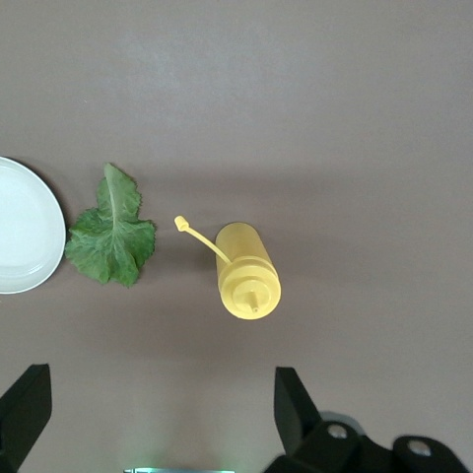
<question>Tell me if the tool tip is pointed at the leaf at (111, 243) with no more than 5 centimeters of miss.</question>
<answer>No.</answer>
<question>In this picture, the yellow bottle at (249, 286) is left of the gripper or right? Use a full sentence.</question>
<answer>To reach the yellow bottle at (249, 286), the hand has to go right.</answer>
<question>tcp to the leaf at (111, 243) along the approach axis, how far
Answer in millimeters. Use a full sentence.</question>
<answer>Ignoring sideways offset, the leaf at (111, 243) is ahead of the fingertips along the approach axis by 364 millimeters.</answer>
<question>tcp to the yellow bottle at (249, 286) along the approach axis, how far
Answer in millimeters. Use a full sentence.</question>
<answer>The approach depth from the fingertips to the yellow bottle at (249, 286) is about 207 millimeters.</answer>
